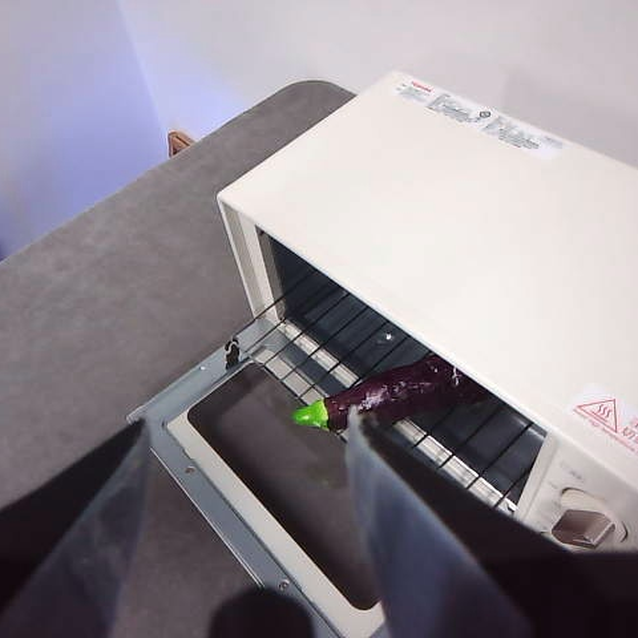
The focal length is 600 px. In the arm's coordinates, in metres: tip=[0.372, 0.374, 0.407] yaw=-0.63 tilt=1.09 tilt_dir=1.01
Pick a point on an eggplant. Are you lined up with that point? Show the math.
Eggplant: at (403, 391)
Going straight down, the gripper lands: below the picture
Gap right in the picture ≈ 0.080 m
Gap up in the picture ≈ 0.174 m
Picture right, in the arm's axes = (cos(yaw), sin(yaw)) = (cos(-0.63), sin(-0.63)) = (0.808, -0.589)
Picture up, in the arm's axes = (-sin(yaw), cos(yaw)) = (0.589, 0.808)
Move = gap right * picture right + gap up * picture up = 0.080 * (0.808, -0.589) + 0.174 * (0.589, 0.808) = (0.167, 0.093) m
Goal = tip + move = (0.372, 0.374) + (0.167, 0.093) = (0.539, 0.467) m
Length of the move = sqrt(0.167^2 + 0.093^2) = 0.191 m
Lined up (within 0.02 m)? 0.191 >= 0.02, so no
